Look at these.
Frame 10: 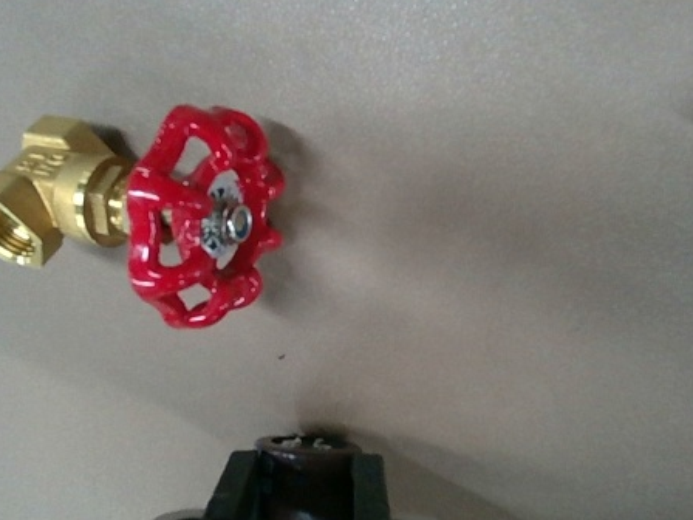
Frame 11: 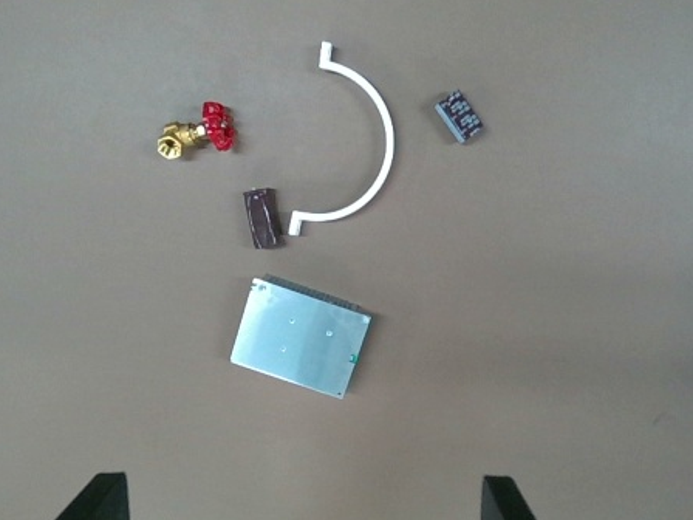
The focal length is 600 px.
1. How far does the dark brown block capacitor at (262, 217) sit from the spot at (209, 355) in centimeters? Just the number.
17.8
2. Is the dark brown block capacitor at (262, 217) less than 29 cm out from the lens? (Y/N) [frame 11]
N
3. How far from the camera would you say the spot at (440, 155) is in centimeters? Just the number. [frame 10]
14.8
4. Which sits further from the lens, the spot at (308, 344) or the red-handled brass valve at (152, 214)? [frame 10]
spot at (308, 344)
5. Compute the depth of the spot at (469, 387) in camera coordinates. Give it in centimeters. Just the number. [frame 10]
16.2
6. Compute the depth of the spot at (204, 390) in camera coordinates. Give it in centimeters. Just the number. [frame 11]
69.6
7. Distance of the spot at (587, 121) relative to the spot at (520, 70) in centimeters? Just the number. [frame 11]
8.7
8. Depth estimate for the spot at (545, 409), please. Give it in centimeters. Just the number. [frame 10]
15.8
